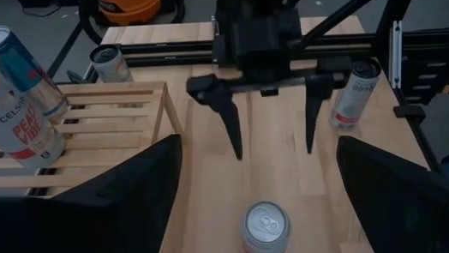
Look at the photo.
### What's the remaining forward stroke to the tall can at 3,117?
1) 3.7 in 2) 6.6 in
2) 6.6 in

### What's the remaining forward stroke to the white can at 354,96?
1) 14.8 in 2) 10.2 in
1) 14.8 in

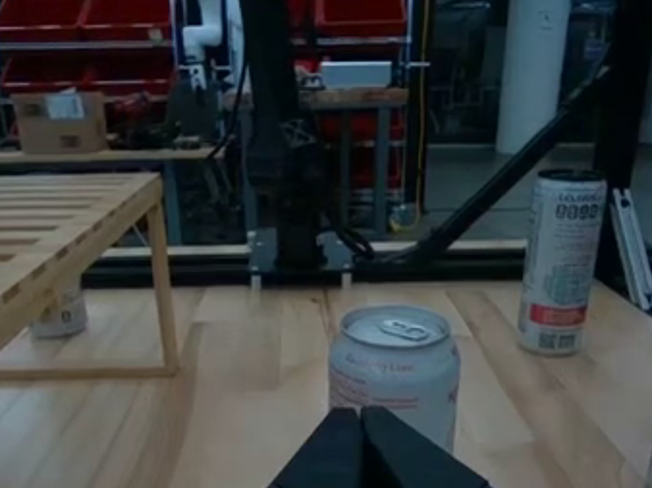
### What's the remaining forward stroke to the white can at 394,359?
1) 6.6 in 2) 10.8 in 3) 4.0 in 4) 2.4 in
1) 6.6 in

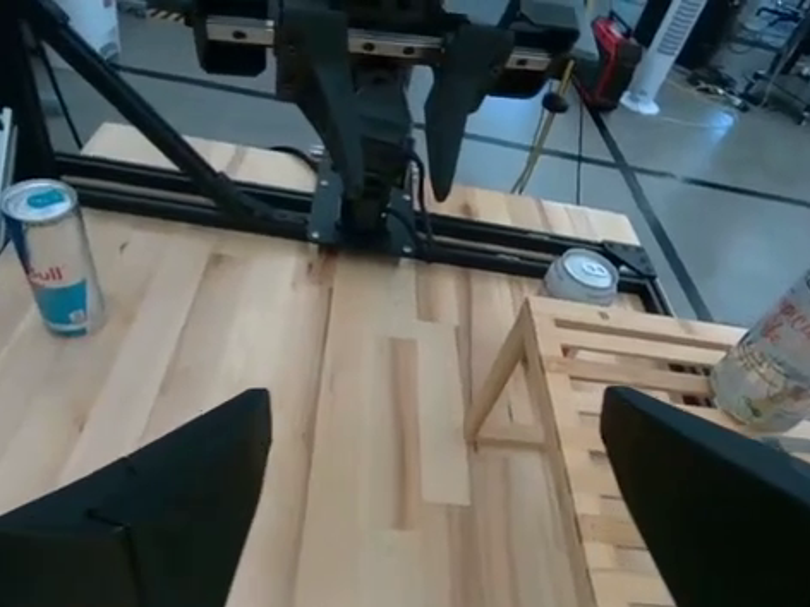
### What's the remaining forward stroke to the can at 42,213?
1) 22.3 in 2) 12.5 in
2) 12.5 in

